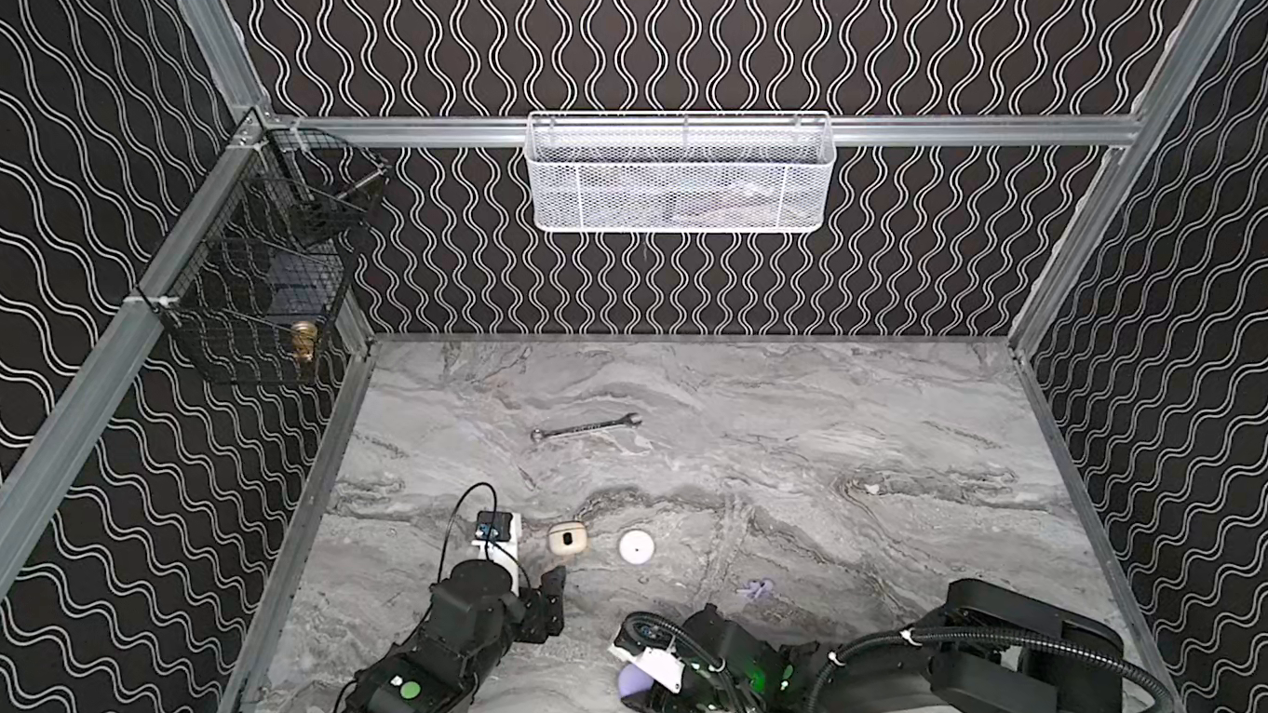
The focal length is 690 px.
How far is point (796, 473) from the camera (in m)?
1.06
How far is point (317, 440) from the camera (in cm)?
114.0
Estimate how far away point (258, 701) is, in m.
0.86
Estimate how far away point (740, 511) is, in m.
1.01
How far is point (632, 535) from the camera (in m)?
0.97
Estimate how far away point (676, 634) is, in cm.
64.0
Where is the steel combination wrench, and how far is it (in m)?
(627, 416), 1.118 m
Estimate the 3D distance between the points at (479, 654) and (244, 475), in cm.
49.3
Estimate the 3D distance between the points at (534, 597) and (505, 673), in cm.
20.5
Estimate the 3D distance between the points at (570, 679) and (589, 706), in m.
0.04
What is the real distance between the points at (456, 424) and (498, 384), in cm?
10.2
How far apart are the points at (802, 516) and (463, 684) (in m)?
0.56
